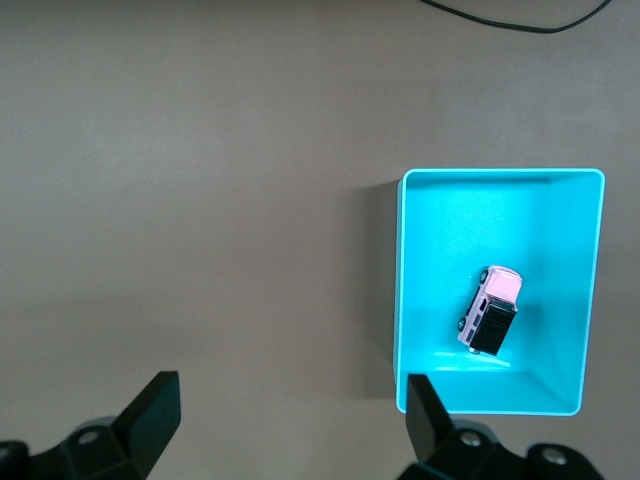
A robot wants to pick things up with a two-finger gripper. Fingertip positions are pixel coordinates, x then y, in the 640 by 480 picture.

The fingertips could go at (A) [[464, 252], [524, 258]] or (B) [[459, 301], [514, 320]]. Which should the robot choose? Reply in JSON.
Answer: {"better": "B", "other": "misses"}

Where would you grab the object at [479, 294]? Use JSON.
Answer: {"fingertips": [[461, 300], [521, 306]]}

